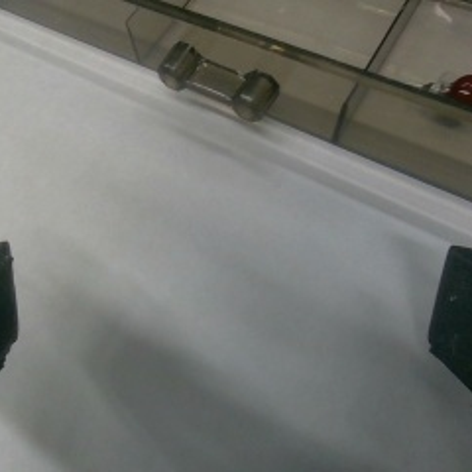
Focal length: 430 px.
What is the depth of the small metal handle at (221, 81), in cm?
12.6
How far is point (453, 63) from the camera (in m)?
0.130
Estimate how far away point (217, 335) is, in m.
0.111
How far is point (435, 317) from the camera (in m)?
0.083
